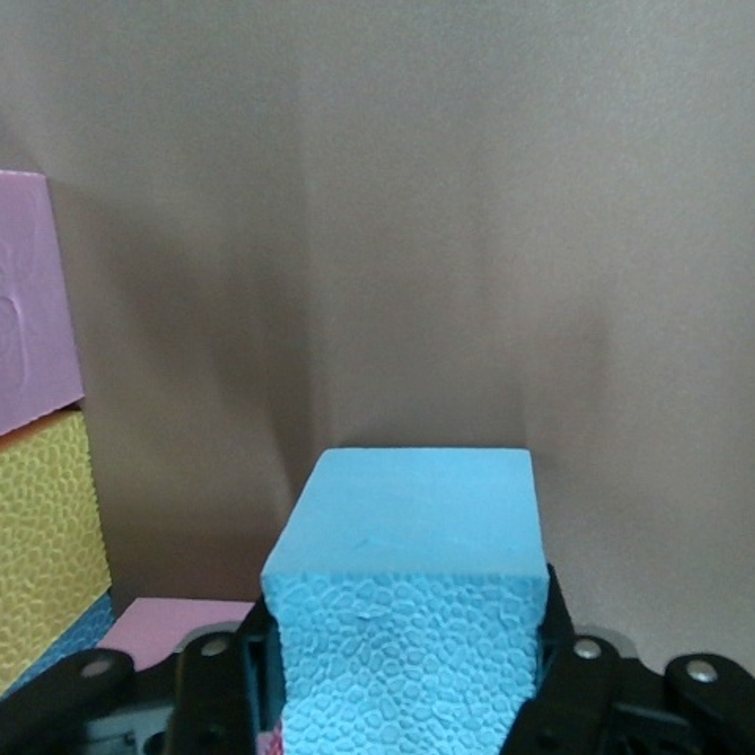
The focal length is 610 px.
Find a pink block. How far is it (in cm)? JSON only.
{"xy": [11, 349], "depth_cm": 15.2}
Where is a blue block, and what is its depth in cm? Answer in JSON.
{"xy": [406, 573], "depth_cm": 11.9}
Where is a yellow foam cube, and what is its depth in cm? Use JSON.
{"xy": [25, 543], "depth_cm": 16.0}
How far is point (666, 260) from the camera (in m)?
0.16
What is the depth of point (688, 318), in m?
0.16
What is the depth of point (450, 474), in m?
0.16
